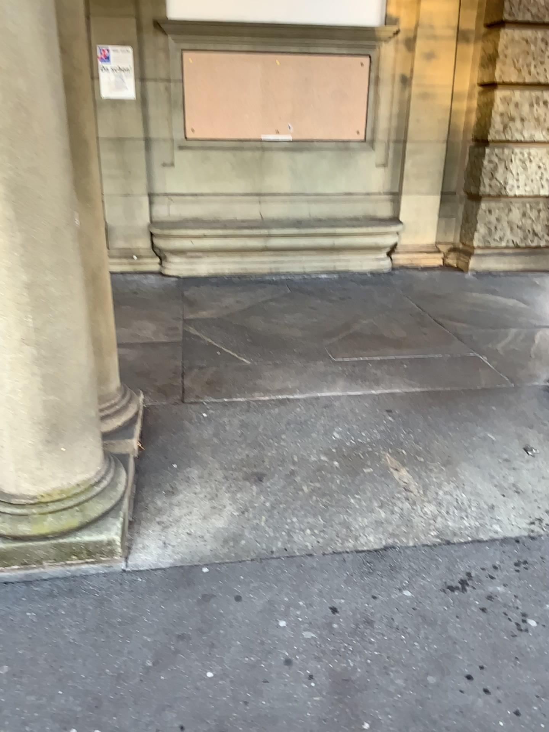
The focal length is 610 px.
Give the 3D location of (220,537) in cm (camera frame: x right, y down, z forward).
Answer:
(-20, 69, 233)

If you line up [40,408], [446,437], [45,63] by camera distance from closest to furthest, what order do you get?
[45,63] < [40,408] < [446,437]

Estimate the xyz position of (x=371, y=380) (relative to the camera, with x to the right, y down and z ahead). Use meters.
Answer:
(0.59, 0.13, 3.65)

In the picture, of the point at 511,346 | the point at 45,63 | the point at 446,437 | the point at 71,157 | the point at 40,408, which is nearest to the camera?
the point at 45,63

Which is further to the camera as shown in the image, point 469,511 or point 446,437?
point 446,437

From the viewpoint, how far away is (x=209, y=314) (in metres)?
4.92

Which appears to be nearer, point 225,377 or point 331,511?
point 331,511

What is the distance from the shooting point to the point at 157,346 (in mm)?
4203

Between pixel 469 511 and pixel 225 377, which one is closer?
pixel 469 511

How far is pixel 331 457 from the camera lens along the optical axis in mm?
2859

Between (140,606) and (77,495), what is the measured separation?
1.52 ft

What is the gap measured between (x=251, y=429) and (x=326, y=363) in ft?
3.17

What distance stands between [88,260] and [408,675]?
5.73 ft

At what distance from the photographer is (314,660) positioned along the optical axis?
181 centimetres

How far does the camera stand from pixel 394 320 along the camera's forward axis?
15.7 feet

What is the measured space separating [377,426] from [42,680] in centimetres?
193

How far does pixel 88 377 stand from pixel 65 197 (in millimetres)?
614

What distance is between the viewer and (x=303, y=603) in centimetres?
203

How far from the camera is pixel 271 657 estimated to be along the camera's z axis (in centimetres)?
182

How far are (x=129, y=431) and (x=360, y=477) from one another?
1072mm

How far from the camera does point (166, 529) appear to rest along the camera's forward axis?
93.2 inches

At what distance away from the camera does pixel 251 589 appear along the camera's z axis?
2.08 meters

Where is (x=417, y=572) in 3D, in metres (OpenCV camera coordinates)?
(0.52, 0.76, 2.16)
